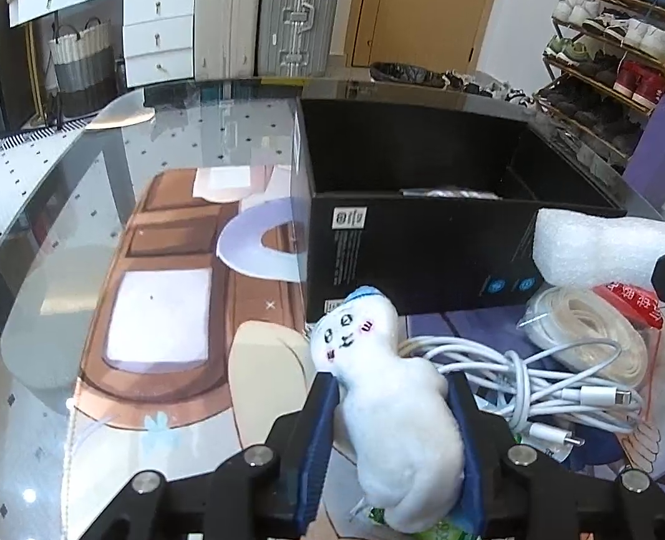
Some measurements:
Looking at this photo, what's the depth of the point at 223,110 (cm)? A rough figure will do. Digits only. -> 41
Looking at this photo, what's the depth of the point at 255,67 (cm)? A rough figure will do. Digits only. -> 166
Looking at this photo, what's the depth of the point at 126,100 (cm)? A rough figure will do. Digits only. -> 44
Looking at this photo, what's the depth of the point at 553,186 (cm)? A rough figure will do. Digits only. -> 23
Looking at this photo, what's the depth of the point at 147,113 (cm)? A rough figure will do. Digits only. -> 40
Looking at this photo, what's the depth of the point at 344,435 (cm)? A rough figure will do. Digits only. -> 10
